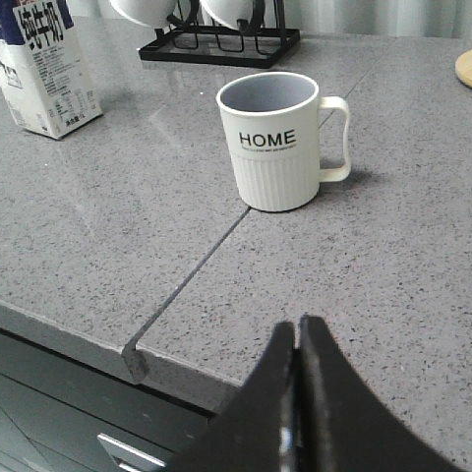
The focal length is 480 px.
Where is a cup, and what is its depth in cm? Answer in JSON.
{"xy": [268, 172], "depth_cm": 39.6}
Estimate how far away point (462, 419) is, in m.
0.27
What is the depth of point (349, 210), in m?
0.42
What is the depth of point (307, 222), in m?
0.41
